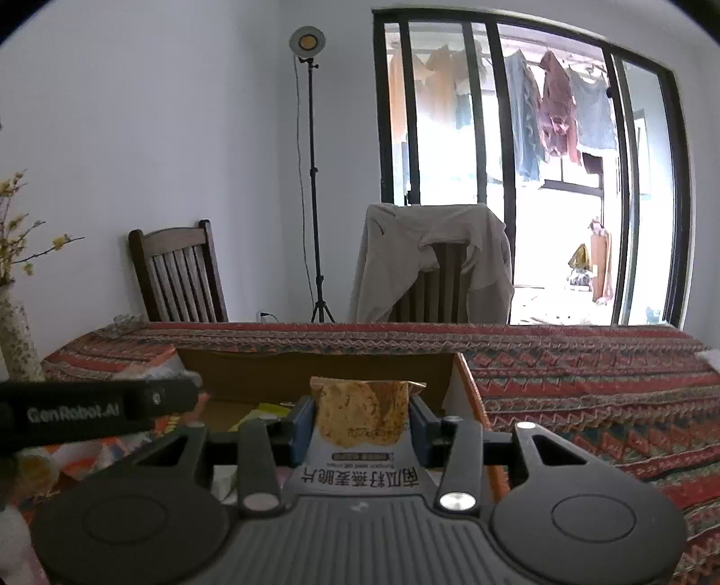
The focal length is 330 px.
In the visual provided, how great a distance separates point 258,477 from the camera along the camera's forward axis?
0.064 metres

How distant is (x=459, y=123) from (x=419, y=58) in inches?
21.32

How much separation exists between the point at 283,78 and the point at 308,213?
2.865 ft

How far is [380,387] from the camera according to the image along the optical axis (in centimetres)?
12.8

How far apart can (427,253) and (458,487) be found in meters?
1.074

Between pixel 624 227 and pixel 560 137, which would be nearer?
pixel 624 227

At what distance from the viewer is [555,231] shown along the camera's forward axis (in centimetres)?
306.7

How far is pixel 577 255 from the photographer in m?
3.128

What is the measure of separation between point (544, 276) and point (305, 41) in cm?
317.4

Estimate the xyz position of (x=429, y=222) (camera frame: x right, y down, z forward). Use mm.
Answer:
(228, -340, 1058)

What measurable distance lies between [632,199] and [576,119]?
99.8cm

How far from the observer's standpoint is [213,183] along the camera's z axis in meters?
1.144

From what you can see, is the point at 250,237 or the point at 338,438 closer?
the point at 338,438

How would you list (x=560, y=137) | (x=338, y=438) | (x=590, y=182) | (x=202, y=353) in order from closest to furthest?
(x=338, y=438) < (x=202, y=353) < (x=560, y=137) < (x=590, y=182)

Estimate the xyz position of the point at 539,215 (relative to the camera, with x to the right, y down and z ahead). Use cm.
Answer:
(186.8, -114.7, 301.9)

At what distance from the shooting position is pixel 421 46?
1.566 m

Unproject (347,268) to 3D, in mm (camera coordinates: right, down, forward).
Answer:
(-78, -316, 1851)

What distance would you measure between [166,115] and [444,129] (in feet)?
5.054

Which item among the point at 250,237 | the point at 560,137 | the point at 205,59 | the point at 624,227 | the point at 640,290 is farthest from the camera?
the point at 560,137

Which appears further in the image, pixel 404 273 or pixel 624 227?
pixel 624 227

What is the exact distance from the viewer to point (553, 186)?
2.928 m

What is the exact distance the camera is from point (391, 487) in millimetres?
93

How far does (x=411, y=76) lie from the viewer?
1.554m
